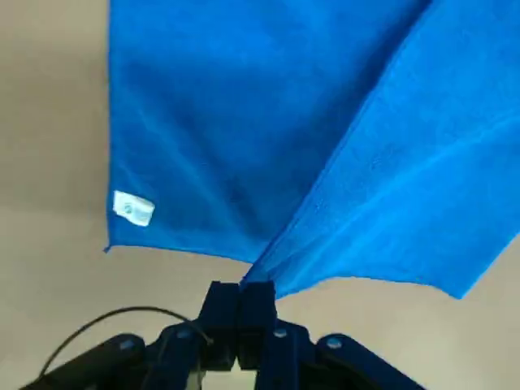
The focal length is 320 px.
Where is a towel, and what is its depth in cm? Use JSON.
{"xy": [268, 121], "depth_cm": 24.1}
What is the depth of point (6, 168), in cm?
24.1
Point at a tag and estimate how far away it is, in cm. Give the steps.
Pixel: (132, 209)
Opposite edges: (113, 202), (151, 215)
Size in the image = sqrt((151 - 113)^2 + (215 - 202)^2) = 40 px
Physical size: about 3.3 cm
Depth = focal length * physical size / size in the image = 320 * 3.3 / 40 = 26.4 cm
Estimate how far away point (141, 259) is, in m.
0.297
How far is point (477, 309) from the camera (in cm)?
39.8
